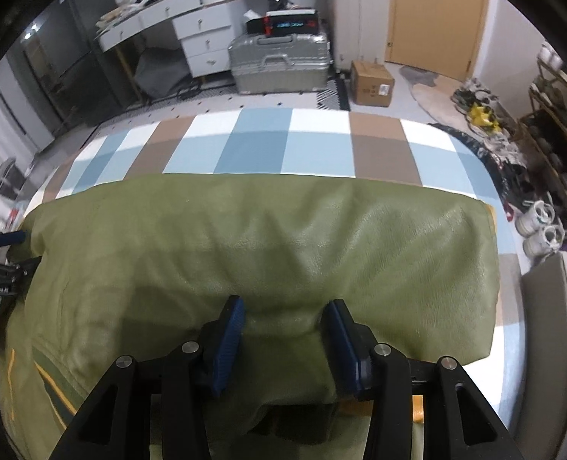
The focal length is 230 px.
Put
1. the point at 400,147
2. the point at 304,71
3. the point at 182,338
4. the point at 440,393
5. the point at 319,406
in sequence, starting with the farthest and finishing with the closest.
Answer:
the point at 304,71 > the point at 400,147 > the point at 182,338 > the point at 319,406 > the point at 440,393

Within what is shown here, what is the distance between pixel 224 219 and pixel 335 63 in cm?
124.8

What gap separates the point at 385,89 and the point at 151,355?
1.142 metres

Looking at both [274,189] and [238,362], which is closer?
[238,362]

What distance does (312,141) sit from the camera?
0.204m

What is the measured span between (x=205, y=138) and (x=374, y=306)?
219mm

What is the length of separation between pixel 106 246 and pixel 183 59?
158.8cm

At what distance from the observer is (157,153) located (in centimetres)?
22.4

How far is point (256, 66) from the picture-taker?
2.924ft

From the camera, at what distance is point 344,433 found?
7.6 cm

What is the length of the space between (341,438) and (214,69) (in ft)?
5.049

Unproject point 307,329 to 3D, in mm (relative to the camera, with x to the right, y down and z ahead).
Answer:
(12, 48, 106)

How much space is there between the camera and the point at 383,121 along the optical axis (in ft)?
0.715

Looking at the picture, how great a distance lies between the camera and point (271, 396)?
0.086m

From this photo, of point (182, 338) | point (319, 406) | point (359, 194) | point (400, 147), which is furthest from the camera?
point (400, 147)

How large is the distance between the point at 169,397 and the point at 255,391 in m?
0.053

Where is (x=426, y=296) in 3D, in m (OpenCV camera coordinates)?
(0.077, 0.035, 0.106)

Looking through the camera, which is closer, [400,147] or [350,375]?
[350,375]

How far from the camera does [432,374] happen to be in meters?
0.059

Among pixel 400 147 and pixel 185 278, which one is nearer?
pixel 185 278

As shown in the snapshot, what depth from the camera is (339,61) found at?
957 mm

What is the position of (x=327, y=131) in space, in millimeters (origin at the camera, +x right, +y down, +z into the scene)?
(42, -96, 211)

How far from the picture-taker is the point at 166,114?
1138 mm
